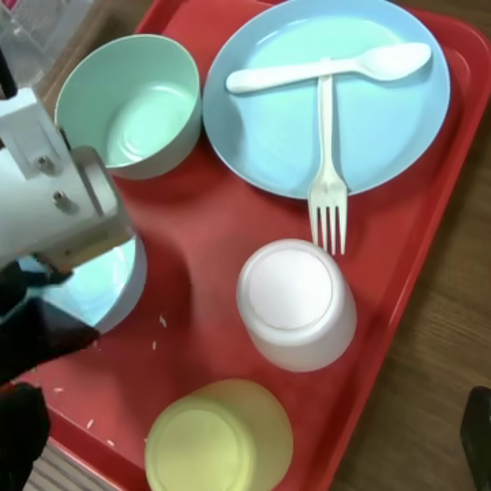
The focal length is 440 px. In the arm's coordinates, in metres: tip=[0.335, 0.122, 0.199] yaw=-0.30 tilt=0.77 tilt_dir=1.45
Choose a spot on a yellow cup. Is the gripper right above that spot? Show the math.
Yellow cup: pixel (217, 437)
Going straight down, the gripper lands at: (304, 398)
Gap right in the picture ≈ -0.037 m
Gap up in the picture ≈ -0.018 m
Picture right, in the arm's axes = (cos(yaw), sin(yaw)) = (cos(-0.30), sin(-0.30)) = (0.955, -0.296)
Picture up, in the arm's axes = (-sin(yaw), cos(yaw)) = (0.296, 0.955)
Move = gap right × picture right + gap up × picture up = -0.037 × (0.955, -0.296) + (-0.018) × (0.296, 0.955) = (-0.041, -0.006) m
Goal = tip + move = (0.335, 0.122) + (-0.041, -0.006) = (0.294, 0.116) m
Distance to move = √((-0.041)² + (-0.006)²) = 0.041 m
Lined up (within 0.02 m)? 0.041 ≥ 0.02, so no
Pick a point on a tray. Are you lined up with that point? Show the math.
Tray: pixel (408, 225)
Going straight down, the gripper lands at: (304, 398)
Gap right in the picture ≈ 0.076 m
Gap up in the picture ≈ 0.116 m
Picture right, in the arm's axes = (cos(yaw), sin(yaw)) = (cos(-0.30), sin(-0.30)) = (0.955, -0.296)
Picture up, in the arm's axes = (-sin(yaw), cos(yaw)) = (0.296, 0.955)
Move = gap right × picture right + gap up × picture up = 0.076 × (0.955, -0.296) + 0.116 × (0.296, 0.955) = (0.107, 0.088) m
Goal = tip + move = (0.335, 0.122) + (0.107, 0.088) = (0.442, 0.210) m
Distance to move = √(0.107² + 0.088²) = 0.139 m
Lined up (within 0.02 m)? 0.139 ≥ 0.02, so no
